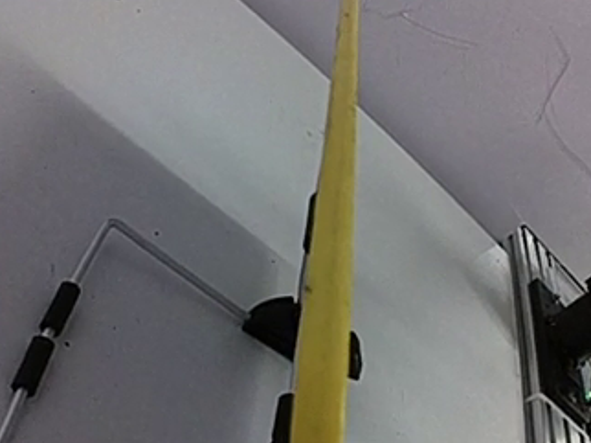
Operator: Please tell me the depth of pixel <492, 102> as seen from the camera.
Robot: 706mm.
Operator: Is pixel <182, 46> nearer the camera than pixel <74, 28>, or is it the reverse?
Robot: Pixel <74, 28>.
Operator: what depth is pixel <582, 363> at
Robot: 614mm.
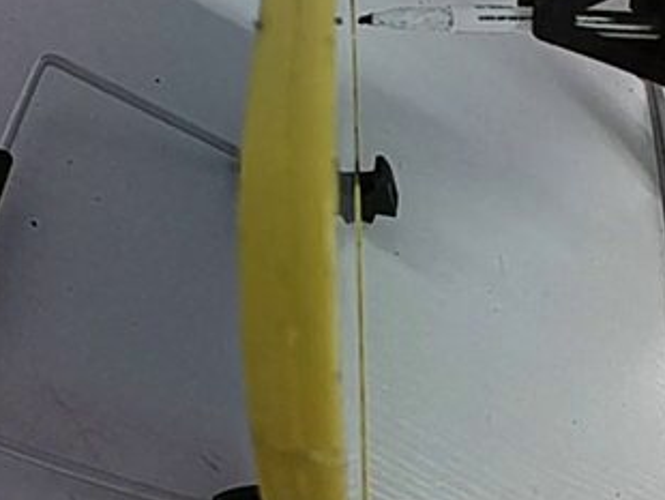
Operator: Please tell me the depth of pixel <376, 243> as seen from the camera.
Robot: 336mm.
Operator: Is pixel <541, 138> nearer the camera than pixel <565, 5>, or is it the reverse?
Robot: Pixel <565, 5>.
Operator: what depth is pixel <430, 200> at
Robot: 374mm.
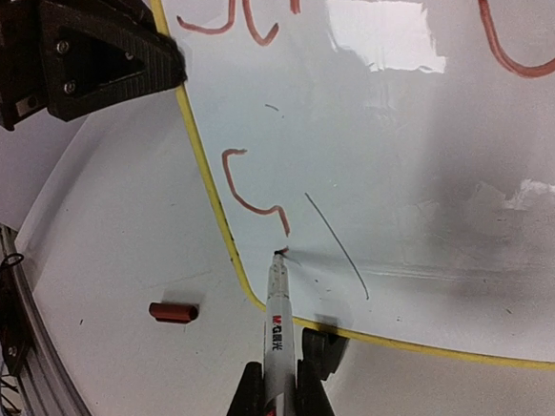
Operator: Please tell me the depth of pixel <135, 85> as seen from the camera.
Robot: 124mm.
Operator: Is pixel <412, 407> nearer the camera than pixel <448, 17>, or is it the reverse?
Robot: Pixel <448, 17>.
Operator: what depth is pixel <274, 195> at
Robot: 130mm.
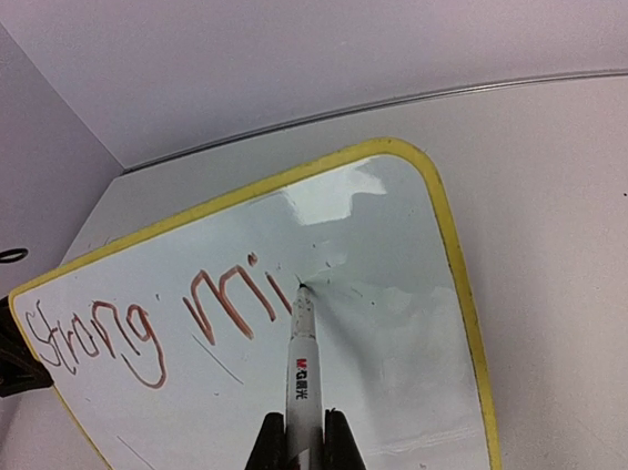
Operator: Please tell me the depth of pixel <230, 171> as seen from the camera.
Robot: 571mm.
Operator: Is pixel <301, 384> nearer the camera than pixel <428, 408>, or is it the reverse?
Robot: Pixel <301, 384>.
Operator: what depth is pixel <119, 366> at
Robot: 199mm.
